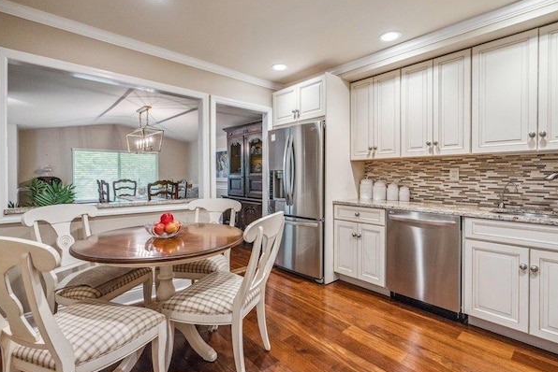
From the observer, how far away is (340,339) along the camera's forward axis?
1.95m

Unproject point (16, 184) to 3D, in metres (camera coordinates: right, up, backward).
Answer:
(-5.27, 0.03, -5.81)

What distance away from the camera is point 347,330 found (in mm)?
2068

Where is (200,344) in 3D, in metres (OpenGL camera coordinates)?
(-0.49, -1.00, -1.77)

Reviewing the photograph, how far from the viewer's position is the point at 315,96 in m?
3.06

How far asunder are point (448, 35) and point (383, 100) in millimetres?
784

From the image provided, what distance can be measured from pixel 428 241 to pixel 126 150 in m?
7.26

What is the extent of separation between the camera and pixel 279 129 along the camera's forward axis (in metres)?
3.35

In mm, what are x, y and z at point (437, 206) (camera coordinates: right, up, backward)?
(1459, -185, -2530)

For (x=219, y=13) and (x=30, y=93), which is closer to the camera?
(x=219, y=13)

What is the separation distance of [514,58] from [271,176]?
2473mm

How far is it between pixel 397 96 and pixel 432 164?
0.78m

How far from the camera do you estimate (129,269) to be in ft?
6.33

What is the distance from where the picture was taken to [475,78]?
7.44ft

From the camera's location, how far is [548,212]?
2.08 metres

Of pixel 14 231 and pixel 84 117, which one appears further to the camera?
pixel 84 117

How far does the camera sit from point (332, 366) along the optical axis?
1675 mm

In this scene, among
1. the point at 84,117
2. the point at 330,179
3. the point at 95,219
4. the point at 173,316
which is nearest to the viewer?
the point at 173,316

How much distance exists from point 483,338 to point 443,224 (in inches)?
32.7

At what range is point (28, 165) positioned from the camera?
621 cm

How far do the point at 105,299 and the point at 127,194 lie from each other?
5.96 m

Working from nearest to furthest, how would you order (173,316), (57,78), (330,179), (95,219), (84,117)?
(173,316), (95,219), (330,179), (57,78), (84,117)
